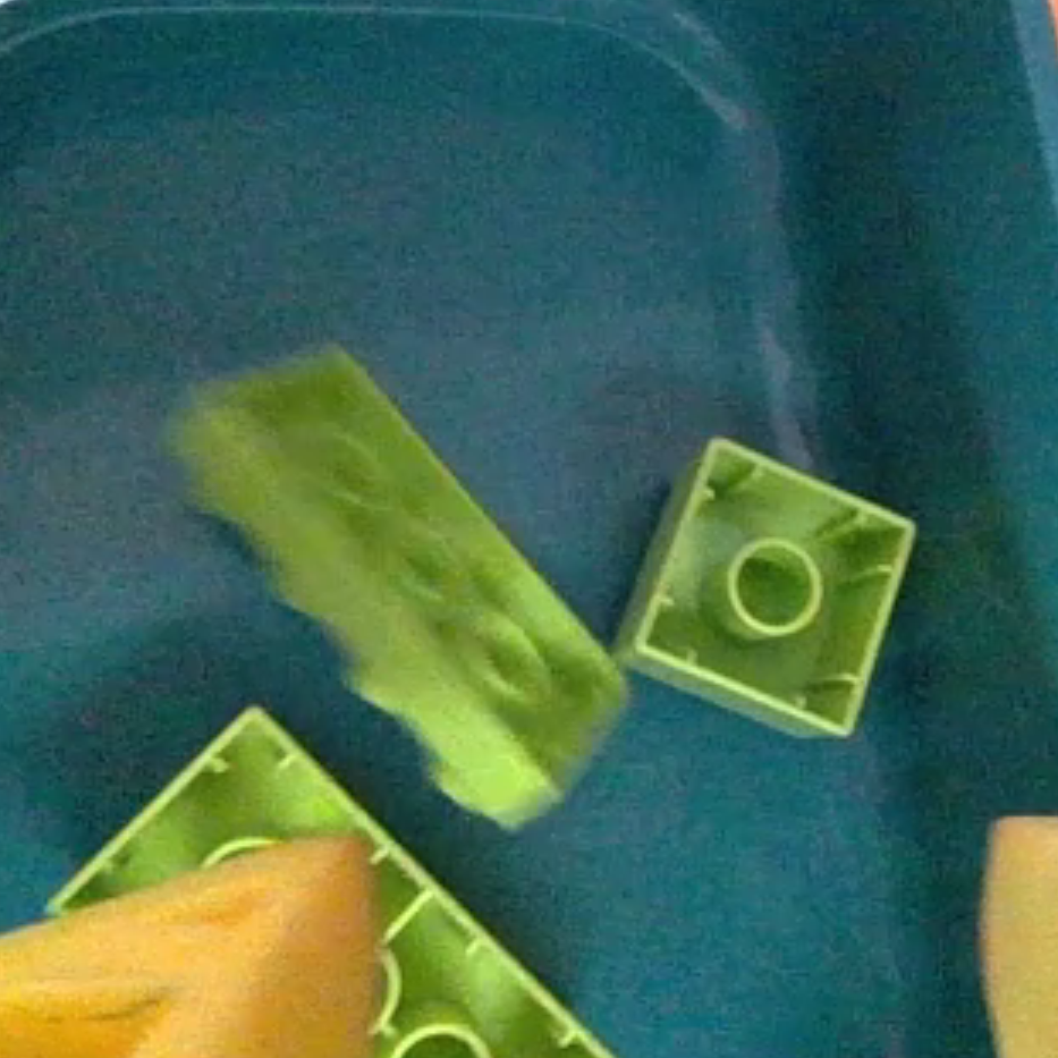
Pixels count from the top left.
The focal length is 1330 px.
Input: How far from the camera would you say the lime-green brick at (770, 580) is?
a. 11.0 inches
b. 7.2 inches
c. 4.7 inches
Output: b
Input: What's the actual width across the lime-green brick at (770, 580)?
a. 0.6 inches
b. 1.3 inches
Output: b
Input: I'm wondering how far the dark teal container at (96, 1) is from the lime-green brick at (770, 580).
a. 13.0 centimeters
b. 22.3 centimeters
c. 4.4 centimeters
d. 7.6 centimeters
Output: a
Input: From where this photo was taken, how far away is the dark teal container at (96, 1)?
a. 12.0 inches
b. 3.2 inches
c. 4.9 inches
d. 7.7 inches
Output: d
